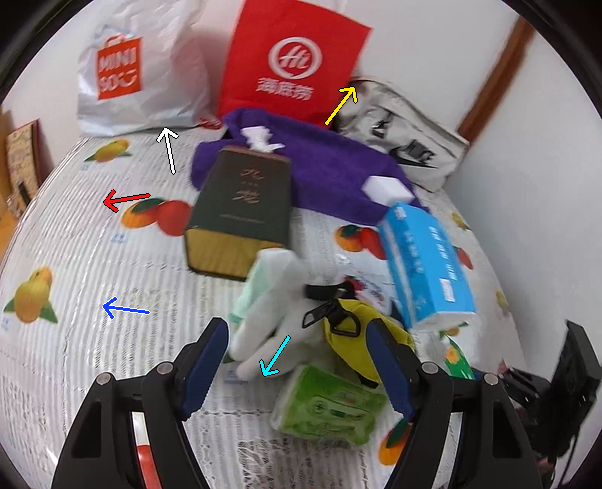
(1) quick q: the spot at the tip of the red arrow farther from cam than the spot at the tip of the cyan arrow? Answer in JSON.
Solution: {"answer": true}
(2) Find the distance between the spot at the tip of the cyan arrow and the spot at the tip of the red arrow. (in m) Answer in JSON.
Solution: {"answer_m": 0.25}
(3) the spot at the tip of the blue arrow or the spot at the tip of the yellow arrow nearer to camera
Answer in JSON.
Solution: {"answer": "spot at the tip of the blue arrow"}
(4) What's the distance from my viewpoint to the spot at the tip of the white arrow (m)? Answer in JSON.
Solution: {"answer_m": 0.30}
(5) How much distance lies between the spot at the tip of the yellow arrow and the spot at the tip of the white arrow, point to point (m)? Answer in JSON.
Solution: {"answer_m": 0.38}
